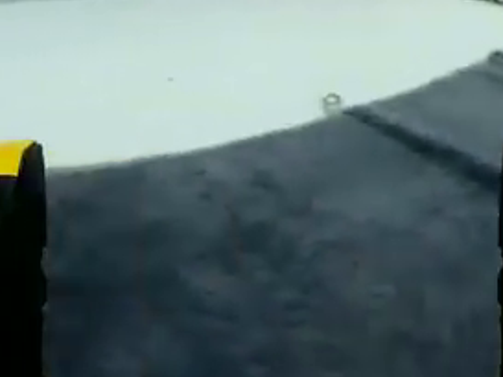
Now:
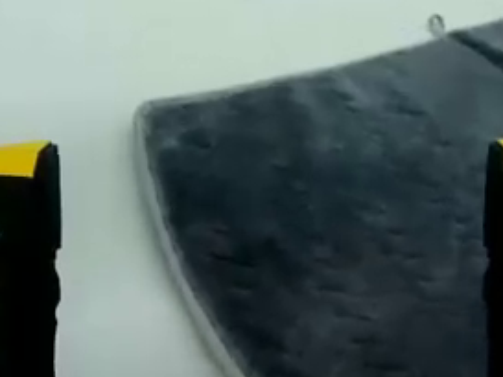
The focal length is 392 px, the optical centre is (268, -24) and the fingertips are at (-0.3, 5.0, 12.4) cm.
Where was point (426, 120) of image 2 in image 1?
[278, 196]
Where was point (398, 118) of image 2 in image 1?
[249, 195]
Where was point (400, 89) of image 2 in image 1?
[262, 167]
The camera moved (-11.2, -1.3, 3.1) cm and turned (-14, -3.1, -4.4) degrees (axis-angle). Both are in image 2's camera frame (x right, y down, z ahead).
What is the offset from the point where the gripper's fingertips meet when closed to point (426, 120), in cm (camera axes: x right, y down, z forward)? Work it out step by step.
In image 1: (278, 196)
Lens distortion: too large to triangulate
Estimated depth ≈ 28.3 cm
Right of the camera ≈ 12.8 cm
Down from the camera ≈ 11.7 cm
Offset = (right, down, depth) - fingertips = (12.8, 11.7, 28.3) - (-0.3, 5.0, 12.4) = (13.1, 6.7, 15.9) cm
Between the fingers? no
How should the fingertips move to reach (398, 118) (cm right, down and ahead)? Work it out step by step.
In image 1: (249, 195)
Lens distortion: too large to triangulate
Estimated depth ≈ 28.4 cm
Right of the camera ≈ 10.4 cm
Down from the camera ≈ 11.3 cm
Offset = (right, down, depth) - fingertips = (10.4, 11.3, 28.4) - (-0.3, 5.0, 12.4) = (10.7, 6.3, 16.0) cm
Between the fingers? no
